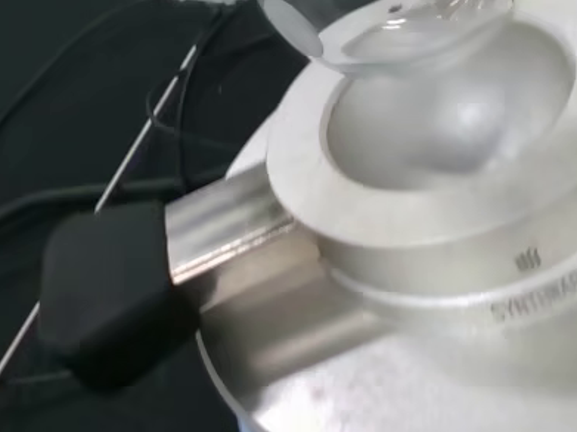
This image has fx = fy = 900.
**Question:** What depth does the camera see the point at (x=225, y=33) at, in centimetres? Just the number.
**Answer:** 46.8

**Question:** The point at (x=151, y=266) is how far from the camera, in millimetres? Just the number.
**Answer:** 186

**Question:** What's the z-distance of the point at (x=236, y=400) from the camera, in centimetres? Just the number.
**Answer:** 18.5

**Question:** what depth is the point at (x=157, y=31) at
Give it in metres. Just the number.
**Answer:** 0.502

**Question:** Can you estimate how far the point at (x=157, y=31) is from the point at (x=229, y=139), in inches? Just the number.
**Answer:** 5.1

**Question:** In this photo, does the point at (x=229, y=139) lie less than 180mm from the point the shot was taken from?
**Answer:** no

